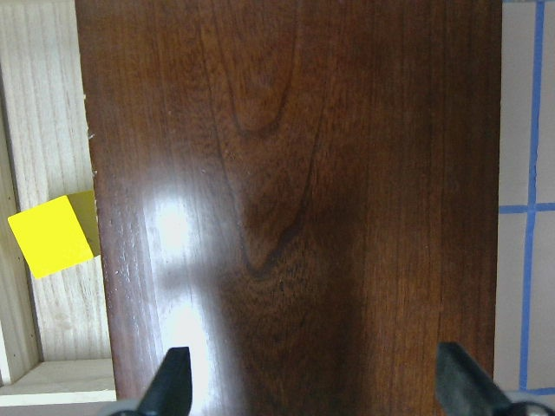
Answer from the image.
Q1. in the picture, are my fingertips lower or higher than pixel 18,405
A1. higher

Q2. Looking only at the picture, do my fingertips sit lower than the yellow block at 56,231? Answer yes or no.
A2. yes

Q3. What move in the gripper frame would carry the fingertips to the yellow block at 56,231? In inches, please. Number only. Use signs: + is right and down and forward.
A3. (-7.0, -1.0, 5.4)

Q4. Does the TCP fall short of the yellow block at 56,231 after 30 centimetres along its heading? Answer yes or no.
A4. no

